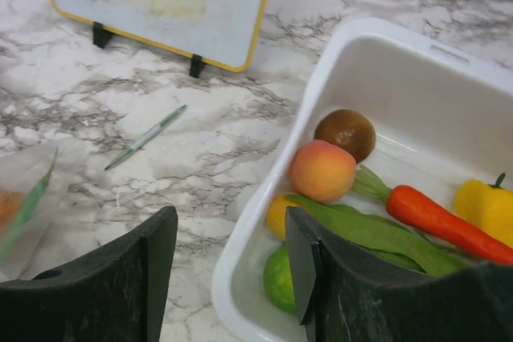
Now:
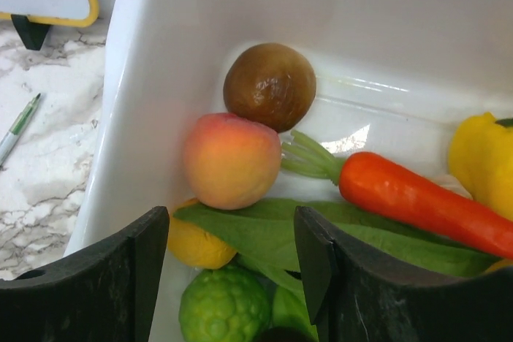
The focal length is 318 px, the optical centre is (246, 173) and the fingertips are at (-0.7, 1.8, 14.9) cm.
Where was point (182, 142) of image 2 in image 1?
[292, 156]
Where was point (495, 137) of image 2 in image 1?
[484, 191]
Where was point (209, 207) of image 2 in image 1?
[306, 197]
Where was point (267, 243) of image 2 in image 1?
[343, 226]
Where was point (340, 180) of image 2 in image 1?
[390, 199]
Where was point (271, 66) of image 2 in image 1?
[354, 123]
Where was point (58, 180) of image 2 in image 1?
[181, 165]
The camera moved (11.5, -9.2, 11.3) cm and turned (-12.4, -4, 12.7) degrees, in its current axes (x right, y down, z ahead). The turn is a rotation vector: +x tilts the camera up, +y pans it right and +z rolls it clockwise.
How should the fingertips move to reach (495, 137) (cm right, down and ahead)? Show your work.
Match in image 1: (484, 191)
Lens distortion: small
Corrected for the turn = (484, 191) rotated by (12.4, 4, -12.7) degrees = (519, 61)
Parallax in y = 61 − 137 = -76 px
Pixels from centre = 61 − 173 = -112 px
Depth = (focal length × move down − pixels from centre × move ahead) / parallax = (318 × (-9.2) − (-112) × 11.3) / (-76) = (-2925.6 − (-1265.6)) / (-76) = -1660 / (-76) = 21.8 cm
Right of the camera ≈ 17.3 cm
Down from the camera ≈ -2.5 cm
Offset = (right, down, depth) − fingertips = (17.3, -2.5, 21.8) − (-0.7, 1.8, 14.9) = (18.0, -4.3, 6.9) cm
Between the fingers? no
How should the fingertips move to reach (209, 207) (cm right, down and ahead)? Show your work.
Match in image 1: (306, 197)
Lens distortion: small
Corrected for the turn = (306, 197) rotated by (12.4, 4, -12.7) degrees = (326, 111)
Parallax in x = 326 − 209 = 117 px
Pixels from centre = 326 − 246 = 80 px
Depth = (focal length × move right − pixels from centre × move ahead) / parallax = (318 × 11.5 − 80 × 11.3) / 117 = (3657 − 904) / 117 = 2753 / 117 = 23.5 cm
Right of the camera = (x − centre x) × depth / focal length = (209 − 246) × 23.5 / 318 = -2.7 cm
Down from the camera = (y − centre y) × depth / focal length = (207 − 173) × 23.5 / 318 = 2.5 cm
Offset = (right, down, depth) − fingertips = (-2.7, 2.5, 23.5) − (-0.7, 1.8, 14.9) = (-2.0, 0.7, 8.6) cm
Between the fingers? no
